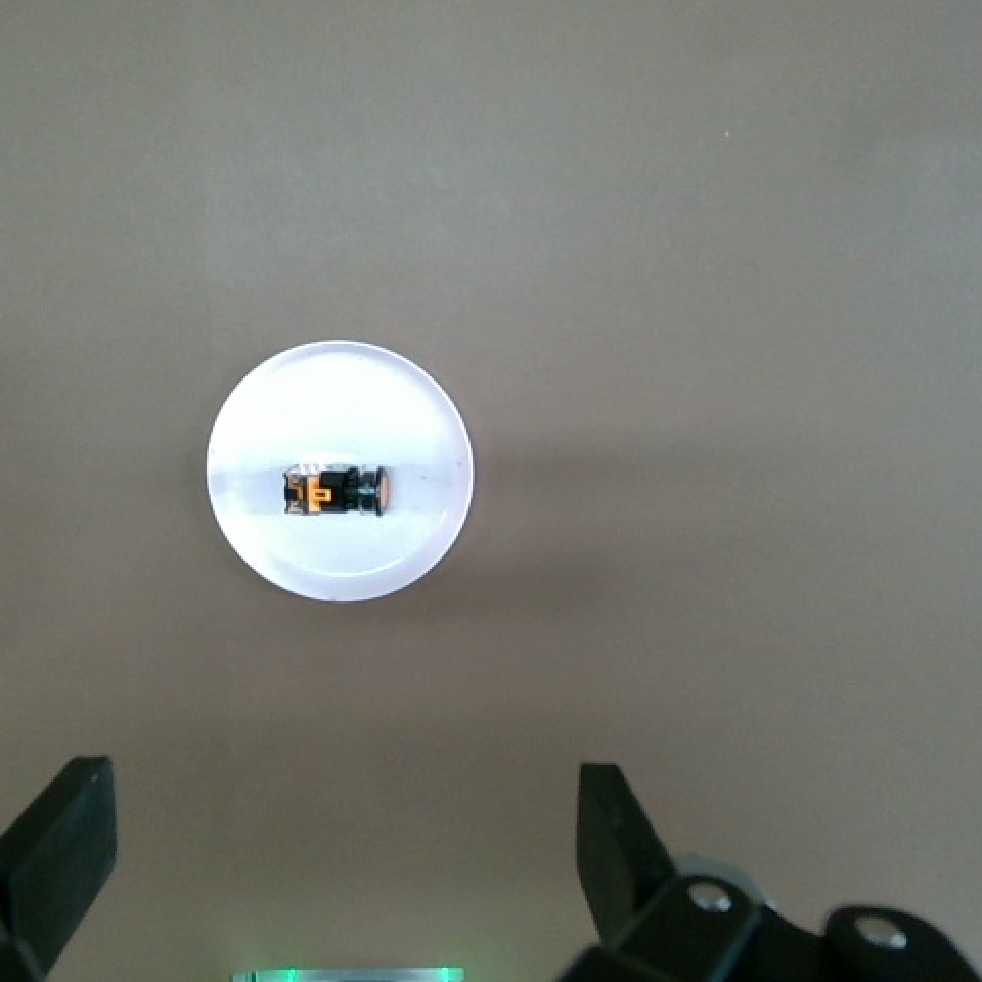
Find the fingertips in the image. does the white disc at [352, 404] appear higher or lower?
In the image, the white disc at [352, 404] appears higher than the fingertips.
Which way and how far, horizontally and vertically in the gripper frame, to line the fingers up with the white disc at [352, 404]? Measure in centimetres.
The in-plane displacement from the gripper axis to the white disc at [352, 404] amounts to 2.3 cm left and 7.7 cm up.
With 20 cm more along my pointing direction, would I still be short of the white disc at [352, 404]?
yes
